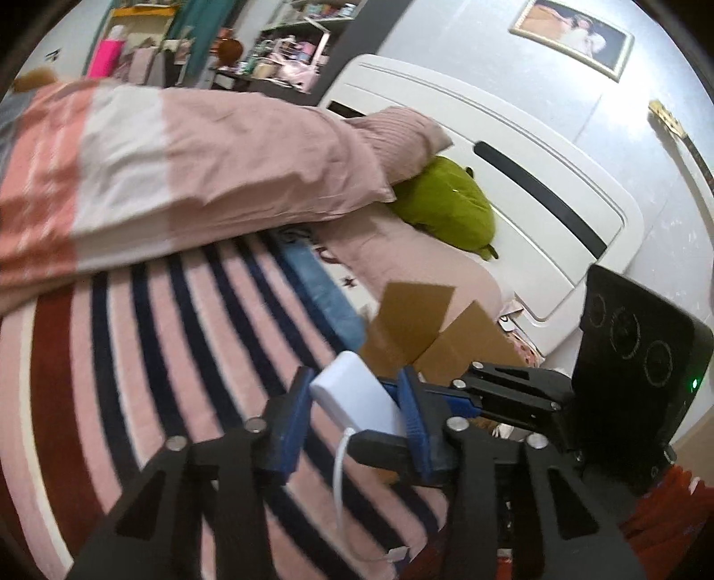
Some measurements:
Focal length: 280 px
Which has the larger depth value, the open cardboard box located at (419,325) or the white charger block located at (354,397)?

the open cardboard box

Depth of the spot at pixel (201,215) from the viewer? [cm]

36.0 cm

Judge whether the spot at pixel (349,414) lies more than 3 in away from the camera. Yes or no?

yes

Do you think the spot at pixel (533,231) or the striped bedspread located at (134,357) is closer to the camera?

the striped bedspread located at (134,357)

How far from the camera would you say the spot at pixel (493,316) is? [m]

0.582 m

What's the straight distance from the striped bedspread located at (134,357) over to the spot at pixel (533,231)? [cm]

93.5 cm

